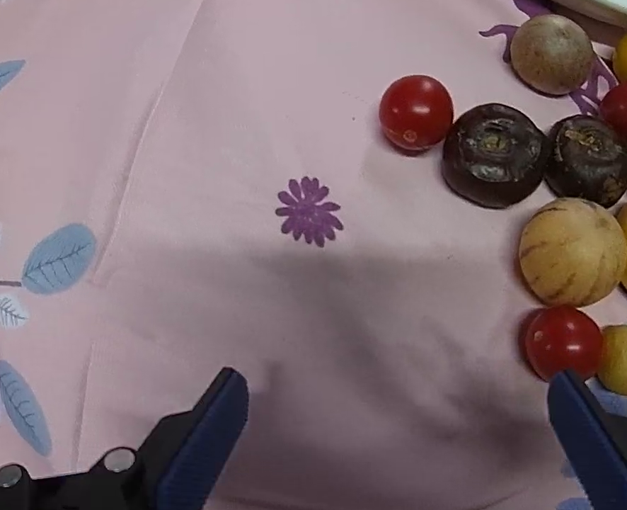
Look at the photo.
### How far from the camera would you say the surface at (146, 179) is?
170 millimeters.

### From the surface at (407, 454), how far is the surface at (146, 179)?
146 millimeters.

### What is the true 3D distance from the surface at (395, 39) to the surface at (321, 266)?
115 millimeters.

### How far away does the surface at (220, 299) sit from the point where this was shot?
156 millimeters.

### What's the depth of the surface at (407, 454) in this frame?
137 millimeters.

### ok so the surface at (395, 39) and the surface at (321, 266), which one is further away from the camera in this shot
The surface at (395, 39).

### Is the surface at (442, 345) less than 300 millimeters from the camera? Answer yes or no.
Yes.

